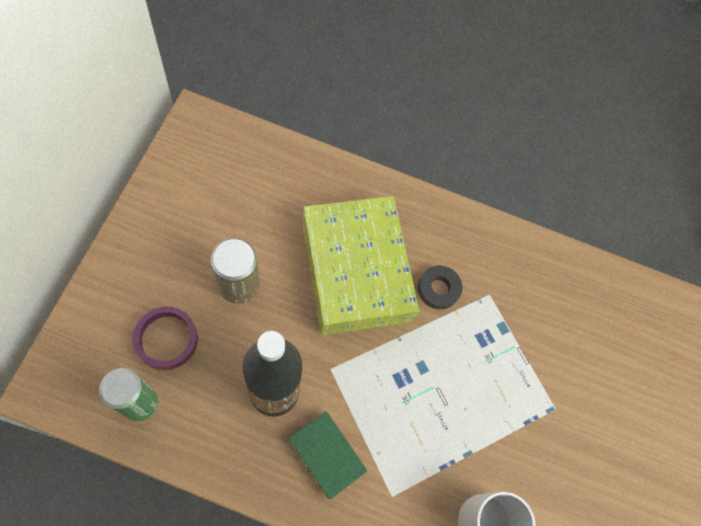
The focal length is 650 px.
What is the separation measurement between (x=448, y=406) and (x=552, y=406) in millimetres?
169

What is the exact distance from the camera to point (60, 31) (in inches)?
32.51

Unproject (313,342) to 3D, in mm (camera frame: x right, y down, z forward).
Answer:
(-58, 126, 1027)

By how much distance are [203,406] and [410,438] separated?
31.8 cm

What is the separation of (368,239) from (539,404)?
0.378 m

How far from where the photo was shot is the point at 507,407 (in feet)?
3.347

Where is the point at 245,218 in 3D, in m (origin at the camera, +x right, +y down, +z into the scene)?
(-0.177, -0.075, 1.092)

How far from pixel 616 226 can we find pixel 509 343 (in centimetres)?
131.9

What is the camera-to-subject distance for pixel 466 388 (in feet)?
3.360

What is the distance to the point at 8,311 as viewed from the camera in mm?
960

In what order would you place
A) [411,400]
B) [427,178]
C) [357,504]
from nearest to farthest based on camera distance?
1. [357,504]
2. [411,400]
3. [427,178]

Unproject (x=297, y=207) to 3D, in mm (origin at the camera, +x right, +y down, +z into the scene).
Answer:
(-91, -95, 1109)

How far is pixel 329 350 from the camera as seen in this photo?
1025 millimetres

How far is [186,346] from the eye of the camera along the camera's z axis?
100.4 centimetres

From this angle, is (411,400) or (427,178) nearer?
(411,400)

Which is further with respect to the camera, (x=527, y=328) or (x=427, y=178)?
(x=427, y=178)

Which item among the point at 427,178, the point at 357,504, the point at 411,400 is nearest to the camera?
the point at 357,504

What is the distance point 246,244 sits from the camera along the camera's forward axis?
94.4cm

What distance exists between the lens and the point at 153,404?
939 mm

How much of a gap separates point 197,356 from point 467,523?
46.6 cm

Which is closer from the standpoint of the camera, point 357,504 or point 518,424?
point 357,504

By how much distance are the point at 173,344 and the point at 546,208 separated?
1.536 m

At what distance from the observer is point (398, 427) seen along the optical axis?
3.253 ft
